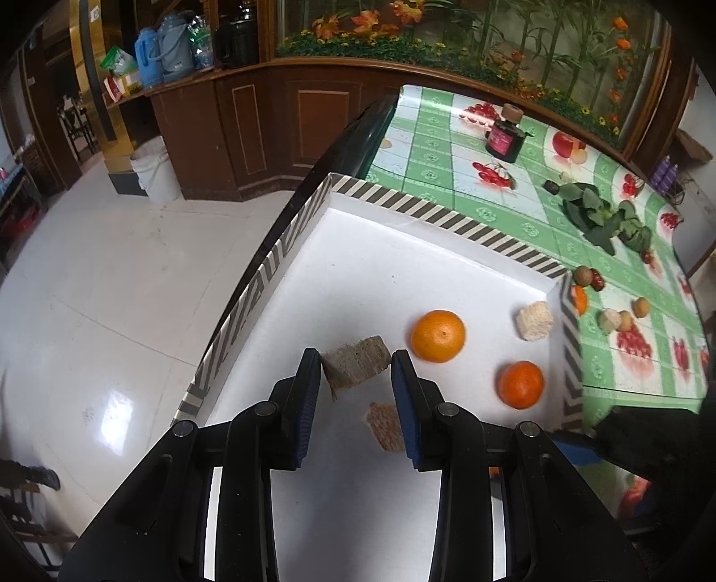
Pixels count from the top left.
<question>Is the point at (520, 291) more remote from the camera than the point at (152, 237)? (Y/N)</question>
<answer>N.</answer>
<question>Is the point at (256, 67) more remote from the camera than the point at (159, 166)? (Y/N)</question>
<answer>N.</answer>
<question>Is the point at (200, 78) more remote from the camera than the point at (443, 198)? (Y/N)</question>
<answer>Y.</answer>
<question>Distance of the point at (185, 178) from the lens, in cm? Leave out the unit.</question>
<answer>123.8</answer>
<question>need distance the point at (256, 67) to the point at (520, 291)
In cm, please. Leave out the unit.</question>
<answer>125.9</answer>
